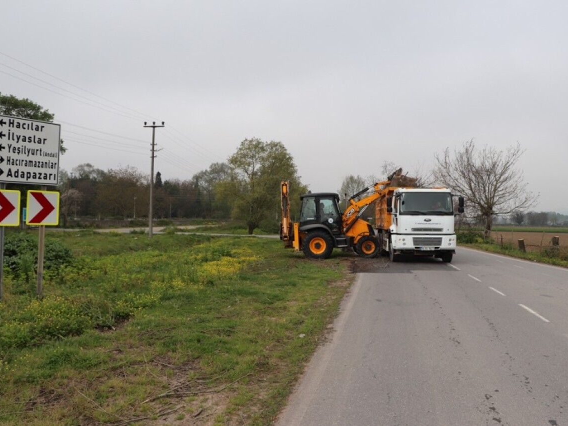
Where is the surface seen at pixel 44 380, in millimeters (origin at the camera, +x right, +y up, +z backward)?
(-2518, -1766, -4584)

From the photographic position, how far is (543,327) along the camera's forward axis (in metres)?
7.59

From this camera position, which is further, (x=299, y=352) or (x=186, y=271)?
(x=186, y=271)

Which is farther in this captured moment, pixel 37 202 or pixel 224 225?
pixel 224 225

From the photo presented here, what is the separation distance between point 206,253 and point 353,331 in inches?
577

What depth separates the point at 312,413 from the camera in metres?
4.18

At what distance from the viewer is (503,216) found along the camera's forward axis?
4015cm

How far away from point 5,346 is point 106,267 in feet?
28.1

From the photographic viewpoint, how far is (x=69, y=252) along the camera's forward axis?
13977mm

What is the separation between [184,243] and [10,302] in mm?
28852

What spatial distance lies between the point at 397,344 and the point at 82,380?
4.27m

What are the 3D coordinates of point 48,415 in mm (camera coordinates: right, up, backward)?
(-2096, -1802, -3871)

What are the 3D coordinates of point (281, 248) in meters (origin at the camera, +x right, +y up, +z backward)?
(-0.15, -2.26, -27.77)

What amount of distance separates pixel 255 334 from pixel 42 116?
53297 millimetres

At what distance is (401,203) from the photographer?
1864 cm

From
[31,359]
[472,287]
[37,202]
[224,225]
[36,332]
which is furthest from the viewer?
[224,225]

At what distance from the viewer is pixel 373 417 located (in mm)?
4099

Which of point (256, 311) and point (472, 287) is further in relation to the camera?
point (472, 287)

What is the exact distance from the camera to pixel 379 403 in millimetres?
4421

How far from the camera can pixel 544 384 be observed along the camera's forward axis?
16.2 feet

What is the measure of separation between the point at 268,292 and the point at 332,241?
10.4 meters

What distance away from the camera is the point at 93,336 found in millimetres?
6167

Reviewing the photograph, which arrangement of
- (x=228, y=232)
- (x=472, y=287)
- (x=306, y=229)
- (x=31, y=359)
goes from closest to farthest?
(x=31, y=359) → (x=472, y=287) → (x=306, y=229) → (x=228, y=232)
